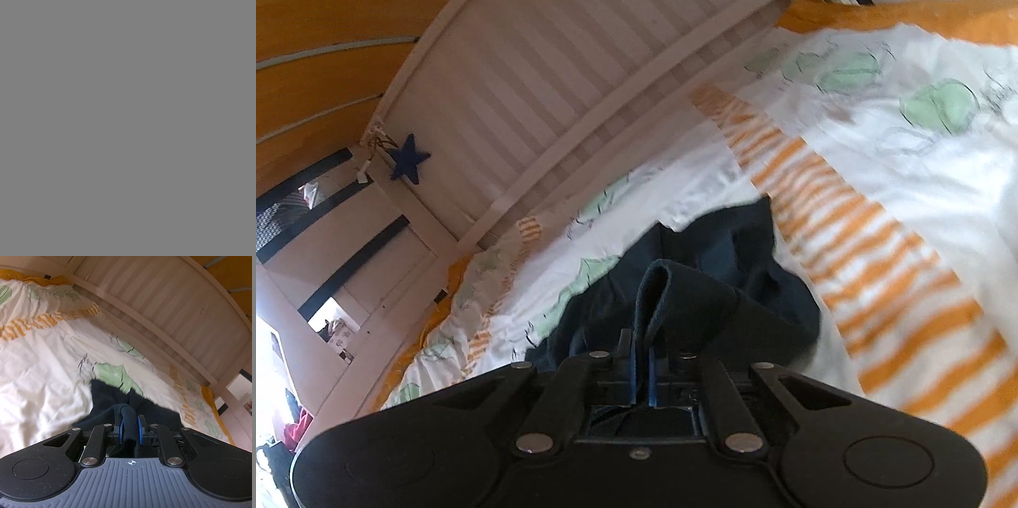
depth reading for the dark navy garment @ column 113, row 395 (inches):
15.9
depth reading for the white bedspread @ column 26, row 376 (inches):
10.3
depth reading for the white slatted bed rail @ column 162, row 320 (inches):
44.7
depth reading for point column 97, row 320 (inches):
39.3
